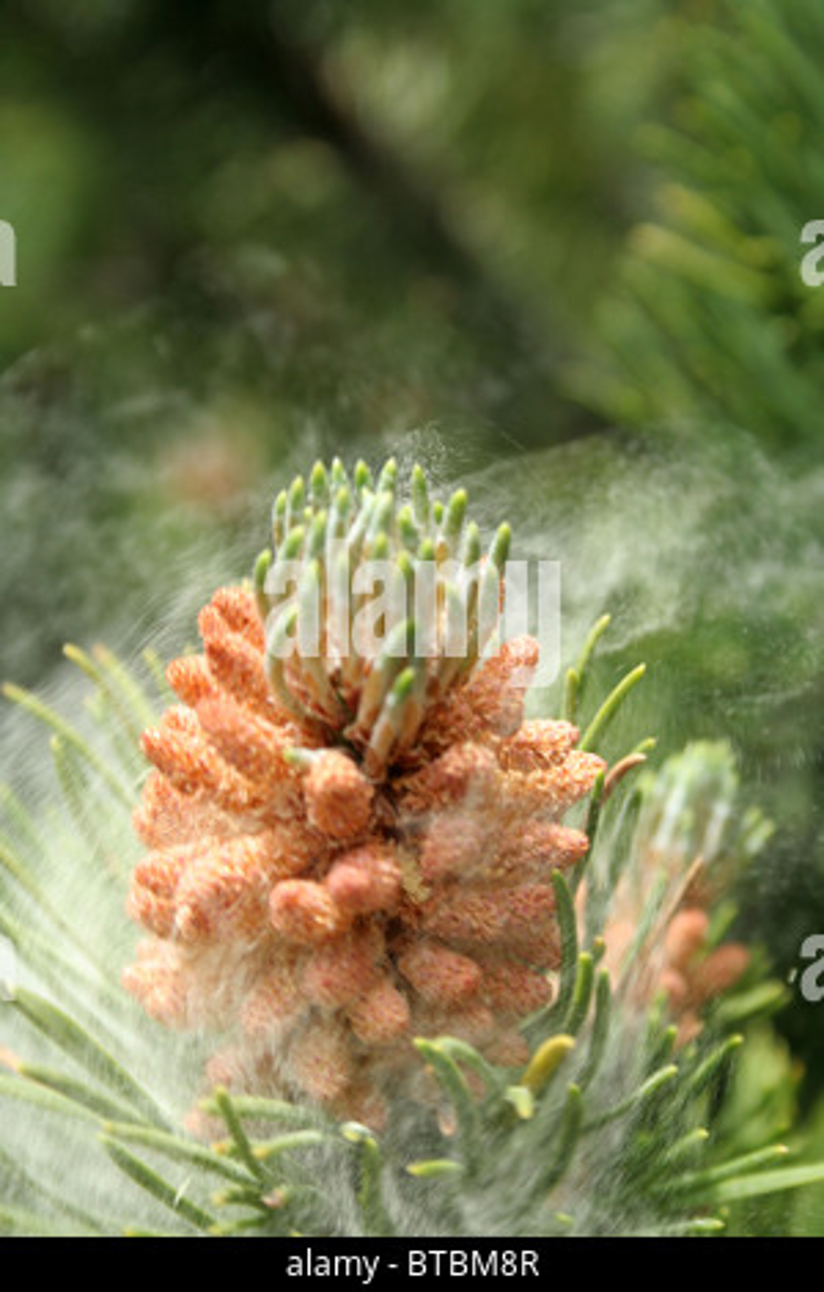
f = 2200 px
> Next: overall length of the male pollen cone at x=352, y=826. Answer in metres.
0.053
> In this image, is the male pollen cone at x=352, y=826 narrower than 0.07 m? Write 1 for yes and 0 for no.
1
